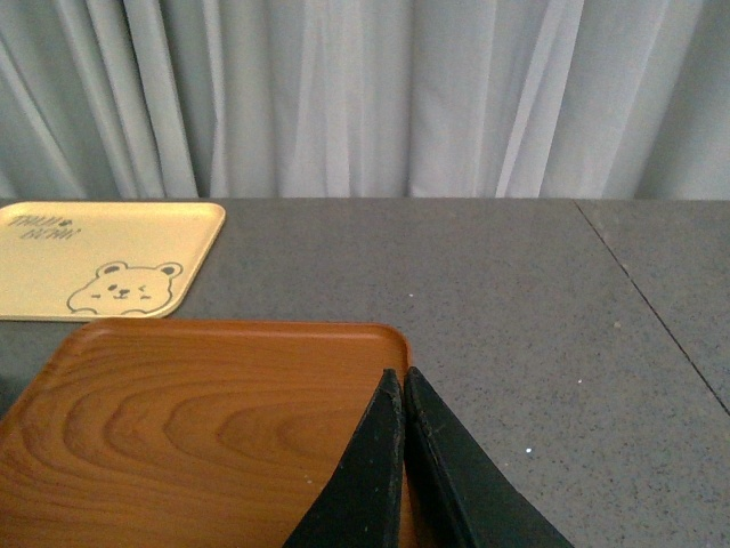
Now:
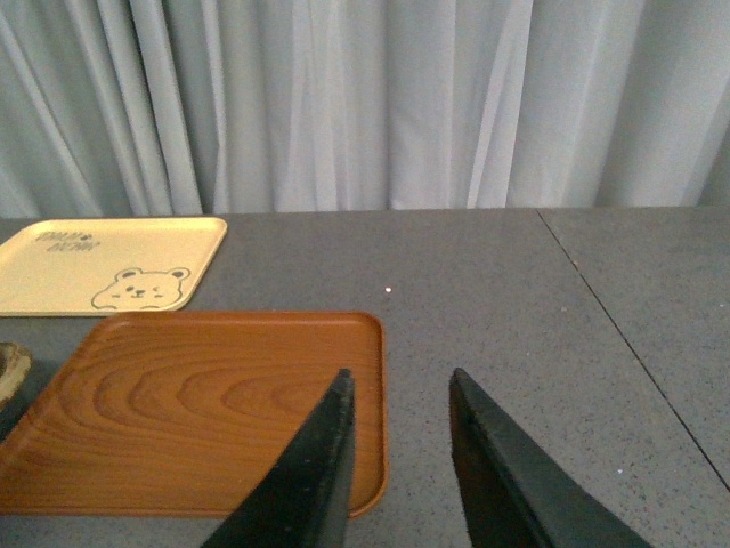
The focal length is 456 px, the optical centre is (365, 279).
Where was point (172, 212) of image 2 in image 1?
[164, 195]
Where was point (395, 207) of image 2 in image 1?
[414, 194]
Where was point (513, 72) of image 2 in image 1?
[563, 41]
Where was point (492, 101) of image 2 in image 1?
[535, 74]
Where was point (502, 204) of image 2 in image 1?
[535, 193]
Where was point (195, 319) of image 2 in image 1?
[187, 328]
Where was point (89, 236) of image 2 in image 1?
[69, 222]
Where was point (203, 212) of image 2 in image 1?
[199, 196]
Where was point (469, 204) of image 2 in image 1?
[498, 193]
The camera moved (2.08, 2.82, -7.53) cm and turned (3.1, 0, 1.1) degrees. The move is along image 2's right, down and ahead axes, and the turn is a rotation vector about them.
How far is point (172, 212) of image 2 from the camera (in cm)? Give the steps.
Match in image 1: (164, 195)
Lens distortion: small
Corrected for the turn = (164, 195) rotated by (-3.1, 0, -1.1) degrees = (164, 224)
Disparity in y = 224 - 212 = 12 px
Pixels from centre = 224 - 279 = -55 px
Depth = (focal length * move down - pixels from centre * move ahead) / disparity = (456 * 2.82 - (-55) * (-7.53)) / 12 = (1285.92 - 414.15) / 12 = 871.77 / 12 = 72.6 cm
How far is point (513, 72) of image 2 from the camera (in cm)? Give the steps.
Match in image 1: (563, 41)
Lens distortion: small
Corrected for the turn = (563, 41) rotated by (-3.1, 0, -1.1) degrees = (554, 68)
Disparity in x = 554 - 513 = 41 px
Pixels from centre = 554 - 365 = 189 px
Depth = (focal length * move right - pixels from centre * move ahead) / disparity = (456 * 2.08 - 189 * (-7.53)) / 41 = (948.48 - (-1423.17)) / 41 = 2371.65 / 41 = 57.8 cm
